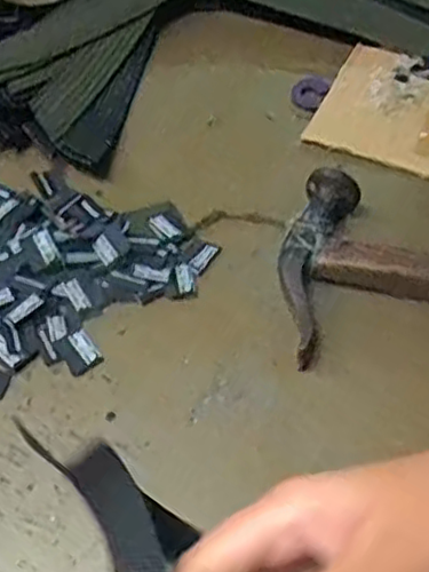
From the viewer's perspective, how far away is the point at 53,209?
47.6cm

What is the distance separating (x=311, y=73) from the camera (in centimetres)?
53.8

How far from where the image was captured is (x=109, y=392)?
39.7 centimetres

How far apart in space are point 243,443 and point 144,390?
2.47 inches

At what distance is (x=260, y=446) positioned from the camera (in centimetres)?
36.7

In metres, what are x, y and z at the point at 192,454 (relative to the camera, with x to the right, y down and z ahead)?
(-0.011, 0.084, 0.370)

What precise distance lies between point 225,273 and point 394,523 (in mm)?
235

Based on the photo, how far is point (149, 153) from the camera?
51.5 cm

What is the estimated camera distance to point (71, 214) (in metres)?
0.468

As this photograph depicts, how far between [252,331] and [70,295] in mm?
106

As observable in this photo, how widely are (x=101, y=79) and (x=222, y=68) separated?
90 mm

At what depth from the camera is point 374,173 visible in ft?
1.572

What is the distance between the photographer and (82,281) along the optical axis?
431 mm

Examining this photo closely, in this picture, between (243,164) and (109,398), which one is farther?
(243,164)

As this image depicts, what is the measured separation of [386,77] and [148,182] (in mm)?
185

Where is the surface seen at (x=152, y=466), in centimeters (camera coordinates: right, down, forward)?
(-3.1, 8.9, 36.8)

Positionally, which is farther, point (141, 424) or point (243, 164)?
point (243, 164)

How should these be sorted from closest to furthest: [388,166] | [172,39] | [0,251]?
[0,251], [388,166], [172,39]

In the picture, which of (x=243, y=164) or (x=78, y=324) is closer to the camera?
(x=78, y=324)

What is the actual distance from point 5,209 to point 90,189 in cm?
5.7

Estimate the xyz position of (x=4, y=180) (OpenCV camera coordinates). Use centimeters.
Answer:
(-14.0, -7.0, 49.9)

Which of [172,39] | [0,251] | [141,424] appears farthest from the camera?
[172,39]

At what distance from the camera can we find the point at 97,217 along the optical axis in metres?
0.458
